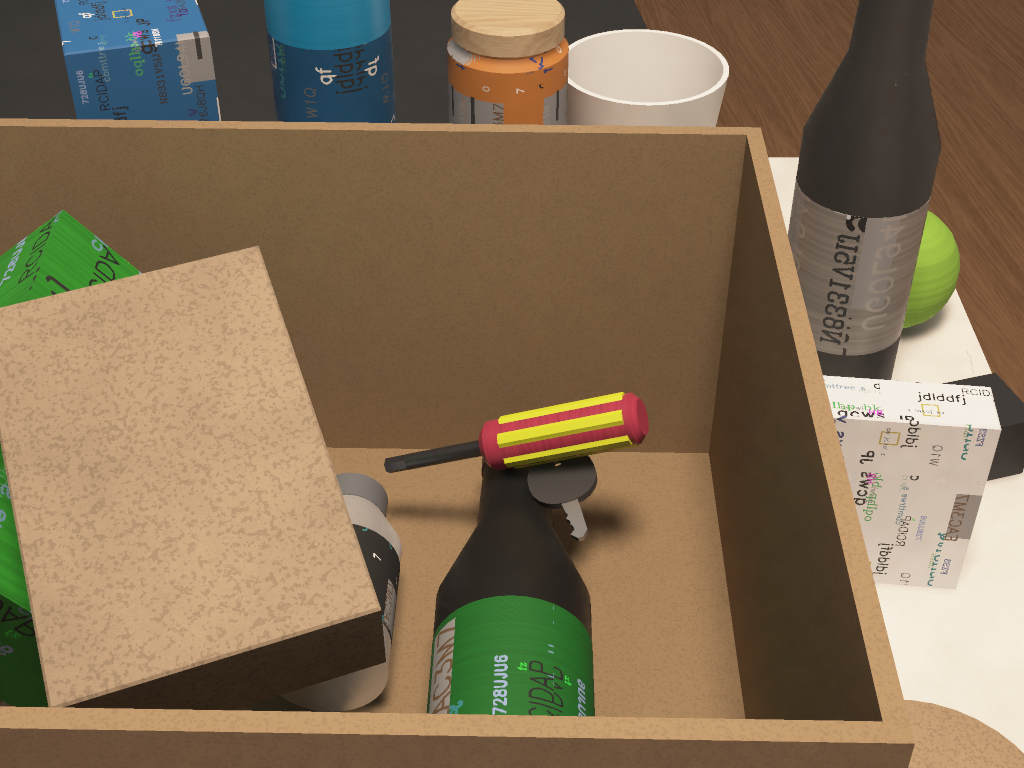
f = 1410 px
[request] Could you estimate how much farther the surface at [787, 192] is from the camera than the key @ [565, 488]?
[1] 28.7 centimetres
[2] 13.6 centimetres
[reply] [1]
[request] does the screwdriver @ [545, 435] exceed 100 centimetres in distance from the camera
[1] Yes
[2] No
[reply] [2]
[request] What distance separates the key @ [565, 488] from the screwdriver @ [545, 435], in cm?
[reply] 2.4 centimetres.
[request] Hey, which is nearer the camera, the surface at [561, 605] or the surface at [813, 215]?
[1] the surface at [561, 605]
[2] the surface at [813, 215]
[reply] [1]
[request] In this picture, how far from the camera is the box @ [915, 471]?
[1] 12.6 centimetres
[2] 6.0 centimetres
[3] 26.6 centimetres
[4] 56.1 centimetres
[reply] [4]
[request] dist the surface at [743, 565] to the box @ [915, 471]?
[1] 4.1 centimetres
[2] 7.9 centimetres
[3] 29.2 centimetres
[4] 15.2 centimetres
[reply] [2]
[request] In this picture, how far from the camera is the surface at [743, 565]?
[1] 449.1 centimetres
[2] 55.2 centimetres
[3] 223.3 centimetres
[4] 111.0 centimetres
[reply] [2]
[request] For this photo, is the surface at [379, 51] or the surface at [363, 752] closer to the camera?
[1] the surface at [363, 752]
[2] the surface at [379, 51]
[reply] [1]
